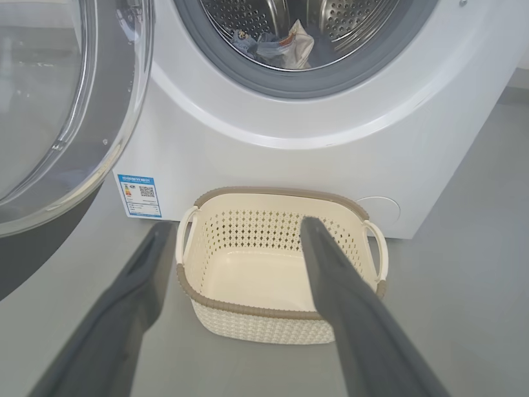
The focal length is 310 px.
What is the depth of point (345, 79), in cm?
42.4
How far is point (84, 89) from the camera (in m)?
0.287
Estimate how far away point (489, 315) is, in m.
0.505
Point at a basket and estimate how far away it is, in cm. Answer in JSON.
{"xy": [242, 269], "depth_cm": 56.3}
